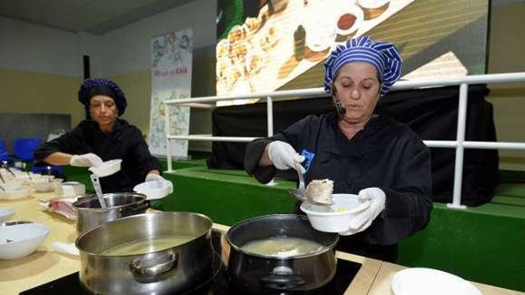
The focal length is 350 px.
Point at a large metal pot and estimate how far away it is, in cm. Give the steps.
Location: (111, 210)
Opposite edges: (77, 216), (147, 198)
Span in the image = √((147 − 77)² + (216 − 198)²) = 72 px
Actual span ≈ 20.9 cm
Distance from the camera = focal length × actual span / span in the image = 350 × 20.9 / 72 = 101.6 cm
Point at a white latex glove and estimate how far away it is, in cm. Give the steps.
Location: (367, 212)
Opposite edges: (351, 234), (380, 189)
Span in the image = √((380 − 351)² + (234 − 189)²) = 54 px
Actual span ≈ 13.7 cm
Distance from the camera = focal length × actual span / span in the image = 350 × 13.7 / 54 = 88.8 cm
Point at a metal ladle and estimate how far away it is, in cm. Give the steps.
Location: (303, 189)
Opposite edges: (295, 168), (314, 203)
Span in the image = √((314 − 295)² + (203 − 168)²) = 40 px
Actual span ≈ 12.0 cm
Distance from the camera = focal length × actual span / span in the image = 350 × 12.0 / 40 = 105.0 cm
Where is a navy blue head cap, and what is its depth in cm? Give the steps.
Location: (366, 55)
Opposite edges: (326, 60), (402, 62)
Span in the image = √((402 − 326)² + (62 − 60)²) = 76 px
Actual span ≈ 25.7 cm
Distance from the camera = focal length × actual span / span in the image = 350 × 25.7 / 76 = 118.4 cm
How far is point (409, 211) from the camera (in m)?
0.98
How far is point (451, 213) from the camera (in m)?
1.49
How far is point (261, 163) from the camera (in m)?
1.29
